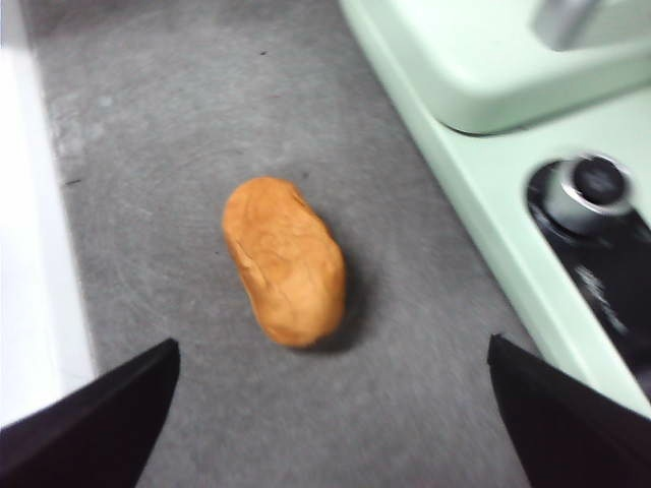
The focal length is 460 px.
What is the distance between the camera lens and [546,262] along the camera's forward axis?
20.7 centimetres

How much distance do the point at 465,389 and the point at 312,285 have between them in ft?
0.321

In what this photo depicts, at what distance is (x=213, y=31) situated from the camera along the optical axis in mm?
345

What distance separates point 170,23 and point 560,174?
29.8 cm

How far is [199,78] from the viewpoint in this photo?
12.75 inches

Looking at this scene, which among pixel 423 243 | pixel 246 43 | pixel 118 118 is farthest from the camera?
pixel 246 43

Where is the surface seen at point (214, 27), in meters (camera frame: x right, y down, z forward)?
(-0.090, -0.161, 0.346)

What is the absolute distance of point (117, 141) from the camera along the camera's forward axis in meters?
0.299

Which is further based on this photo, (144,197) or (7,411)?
(144,197)

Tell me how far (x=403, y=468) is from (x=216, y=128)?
0.231 meters

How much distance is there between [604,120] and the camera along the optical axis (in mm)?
242

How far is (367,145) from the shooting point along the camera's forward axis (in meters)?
0.301

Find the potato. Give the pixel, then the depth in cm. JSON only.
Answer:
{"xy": [286, 260], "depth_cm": 21.6}

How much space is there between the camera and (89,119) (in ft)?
1.008

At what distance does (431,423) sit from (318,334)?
2.86 inches

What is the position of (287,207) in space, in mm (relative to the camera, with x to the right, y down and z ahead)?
(-23, -17, 230)

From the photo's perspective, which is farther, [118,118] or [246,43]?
[246,43]

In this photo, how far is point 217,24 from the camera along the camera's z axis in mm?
347
